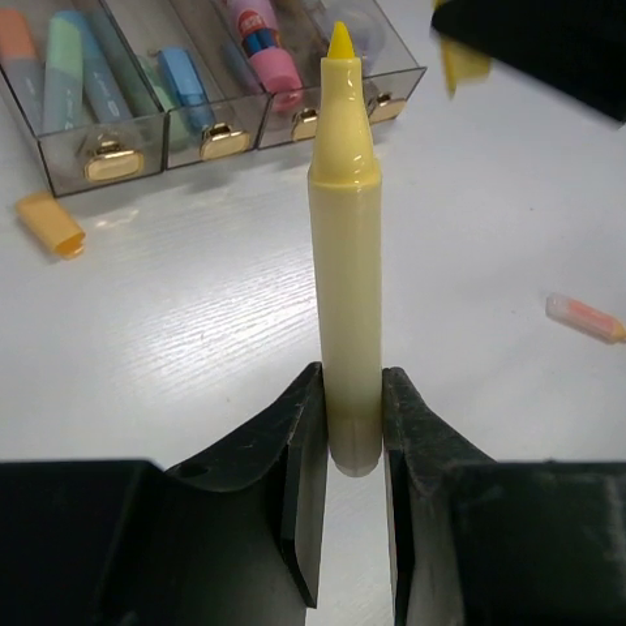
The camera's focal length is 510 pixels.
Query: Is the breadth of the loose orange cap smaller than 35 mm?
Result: Yep
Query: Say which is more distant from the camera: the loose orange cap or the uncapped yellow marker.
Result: My answer is the loose orange cap.
